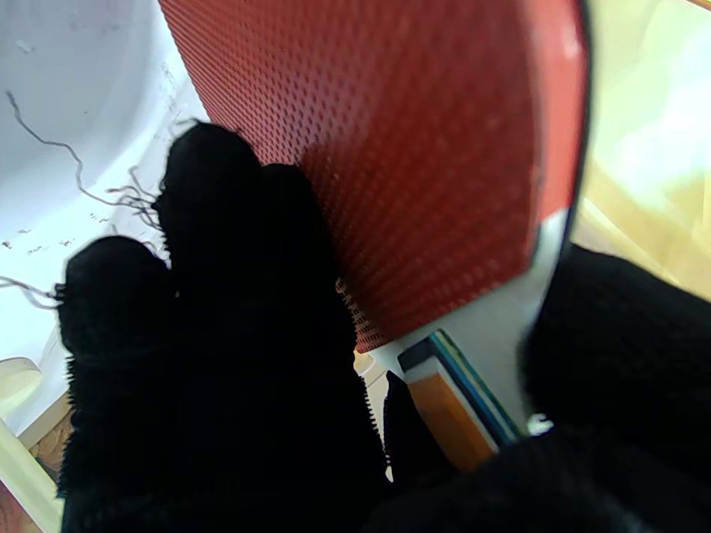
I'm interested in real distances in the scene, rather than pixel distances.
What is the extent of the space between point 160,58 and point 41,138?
0.06m

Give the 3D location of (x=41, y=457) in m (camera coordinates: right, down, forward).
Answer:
(-0.417, 0.253, 0.508)

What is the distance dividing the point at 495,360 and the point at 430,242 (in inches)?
0.97

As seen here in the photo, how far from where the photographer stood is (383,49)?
63 millimetres

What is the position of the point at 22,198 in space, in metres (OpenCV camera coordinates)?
(-0.145, -0.030, 0.167)

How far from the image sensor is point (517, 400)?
7.6 cm

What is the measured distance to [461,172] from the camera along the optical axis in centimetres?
6.3

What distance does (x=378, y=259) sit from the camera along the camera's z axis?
8.8 centimetres

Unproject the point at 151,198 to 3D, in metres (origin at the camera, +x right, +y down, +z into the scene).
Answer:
(-0.127, -0.043, 0.243)

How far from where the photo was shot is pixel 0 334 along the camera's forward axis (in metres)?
0.23

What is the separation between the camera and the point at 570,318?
0.216ft

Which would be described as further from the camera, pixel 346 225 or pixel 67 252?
pixel 67 252

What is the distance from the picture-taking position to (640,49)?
503 millimetres

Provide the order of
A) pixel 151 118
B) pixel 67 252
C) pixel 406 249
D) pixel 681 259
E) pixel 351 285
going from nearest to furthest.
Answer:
pixel 406 249 < pixel 351 285 < pixel 151 118 < pixel 67 252 < pixel 681 259

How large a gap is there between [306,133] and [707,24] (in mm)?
650

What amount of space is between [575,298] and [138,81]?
185 mm

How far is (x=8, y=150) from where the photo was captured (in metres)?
0.15

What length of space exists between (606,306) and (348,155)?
0.170 ft

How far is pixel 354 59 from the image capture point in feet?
0.23

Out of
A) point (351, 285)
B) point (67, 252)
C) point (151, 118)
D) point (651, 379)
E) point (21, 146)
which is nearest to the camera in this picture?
point (651, 379)

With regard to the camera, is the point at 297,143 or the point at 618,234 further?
the point at 618,234

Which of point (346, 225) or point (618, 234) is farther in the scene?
point (618, 234)

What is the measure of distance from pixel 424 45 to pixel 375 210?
32mm
